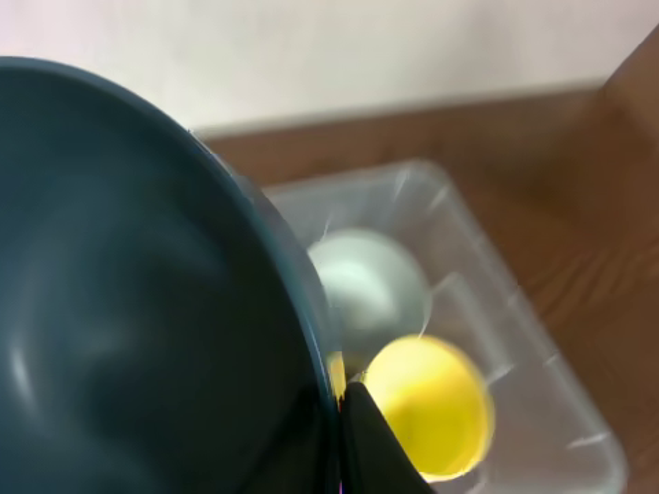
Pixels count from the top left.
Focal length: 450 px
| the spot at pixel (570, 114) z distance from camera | 28.1 in |
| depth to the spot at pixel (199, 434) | 5.7 in |
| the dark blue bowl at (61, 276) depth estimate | 5.8 in |
